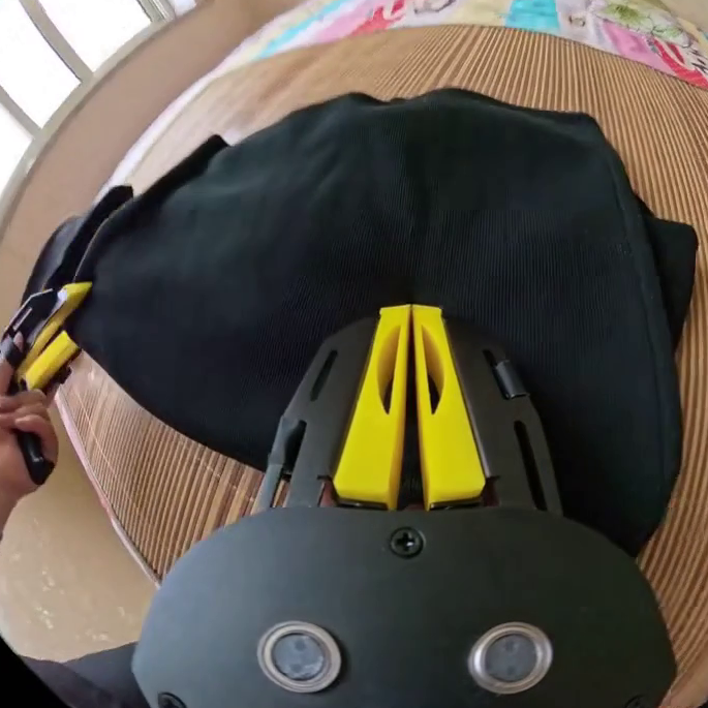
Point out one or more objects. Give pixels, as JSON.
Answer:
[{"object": "patchwork quilt", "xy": [551, 9]}, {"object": "shirt", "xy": [396, 246]}]

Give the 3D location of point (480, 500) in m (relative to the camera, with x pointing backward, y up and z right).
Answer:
(-0.060, -0.036, 0.028)

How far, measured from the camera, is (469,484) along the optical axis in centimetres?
6.2

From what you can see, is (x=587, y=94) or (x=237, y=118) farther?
(x=237, y=118)

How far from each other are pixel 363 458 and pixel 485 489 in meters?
0.031

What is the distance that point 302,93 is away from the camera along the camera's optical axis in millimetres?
299

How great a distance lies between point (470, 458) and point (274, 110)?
456 millimetres

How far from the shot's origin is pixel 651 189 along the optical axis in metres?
0.119

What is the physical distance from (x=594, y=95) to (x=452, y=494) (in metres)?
0.377

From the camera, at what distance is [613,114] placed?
14.1 centimetres

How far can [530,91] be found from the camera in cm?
17.6

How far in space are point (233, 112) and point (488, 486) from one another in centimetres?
57.5

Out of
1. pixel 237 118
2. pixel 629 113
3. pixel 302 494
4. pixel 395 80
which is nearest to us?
pixel 302 494

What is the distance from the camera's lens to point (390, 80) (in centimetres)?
24.4

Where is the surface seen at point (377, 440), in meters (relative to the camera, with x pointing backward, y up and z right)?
(-0.074, -0.023, 0.006)

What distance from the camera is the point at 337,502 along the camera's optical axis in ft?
0.212

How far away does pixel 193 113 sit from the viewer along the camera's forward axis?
446 mm

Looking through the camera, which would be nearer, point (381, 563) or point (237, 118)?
point (381, 563)
